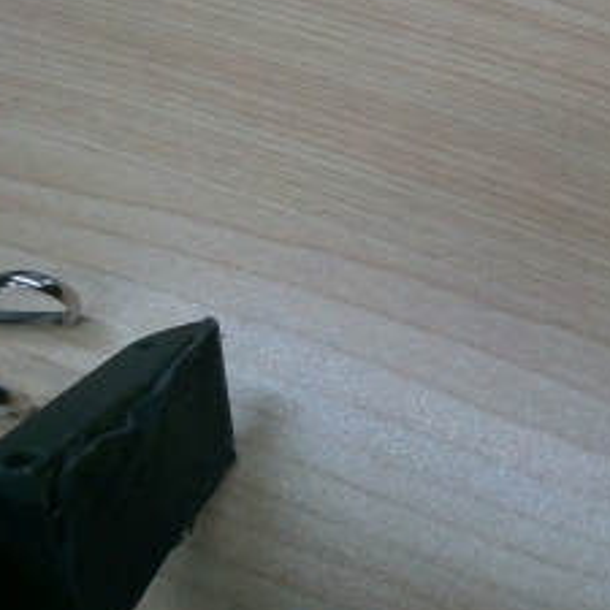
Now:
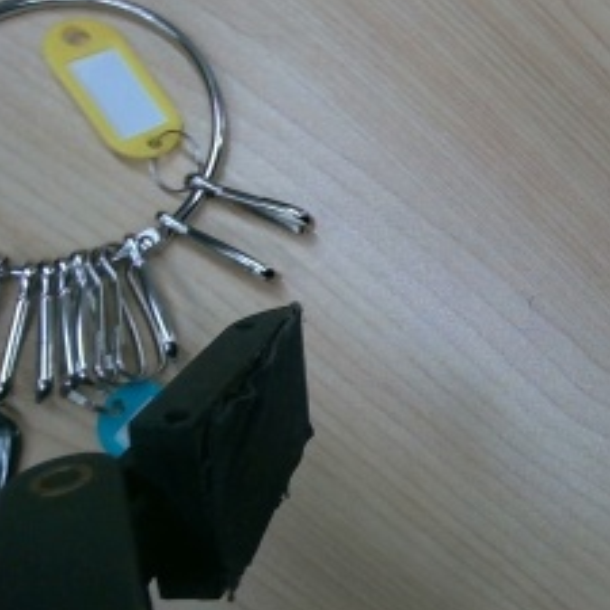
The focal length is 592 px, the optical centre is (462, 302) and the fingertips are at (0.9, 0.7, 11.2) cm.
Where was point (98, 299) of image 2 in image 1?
out of view
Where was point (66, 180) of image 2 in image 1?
out of view
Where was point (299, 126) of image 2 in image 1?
[53, 187]
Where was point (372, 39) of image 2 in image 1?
[145, 61]
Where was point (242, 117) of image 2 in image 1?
out of view
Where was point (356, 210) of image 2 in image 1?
[160, 263]
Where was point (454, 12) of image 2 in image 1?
[249, 1]
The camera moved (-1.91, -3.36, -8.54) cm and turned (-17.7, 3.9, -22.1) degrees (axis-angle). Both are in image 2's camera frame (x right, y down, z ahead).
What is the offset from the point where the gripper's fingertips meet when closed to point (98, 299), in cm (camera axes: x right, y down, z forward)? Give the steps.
Match in image 1: out of view, so can't triangulate
Depth by eye ≈ 16.4 cm
Right of the camera = (x - centre x) × depth / focal length = (98 - 462) × 16.4 / 592 = -10.1 cm
Down from the camera = (y - centre y) × depth / focal length = (299 - 302) × 16.4 / 592 = -0.1 cm
From the fingertips = (right, down, depth) - fingertips = (-10.1, -0.1, 16.4) - (0.9, 0.7, 11.2) = (-11.0, -0.8, 5.2) cm
Between the fingers? no
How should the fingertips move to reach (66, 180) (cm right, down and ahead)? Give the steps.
Match in image 1: out of view, so can't triangulate
Depth by eye ≈ 16.8 cm
Right of the camera ≈ -11.4 cm
Down from the camera ≈ -3.5 cm
From the fingertips = (right, down, depth) - fingertips = (-11.4, -3.5, 16.8) - (0.9, 0.7, 11.2) = (-12.3, -4.2, 5.6) cm
Between the fingers? no
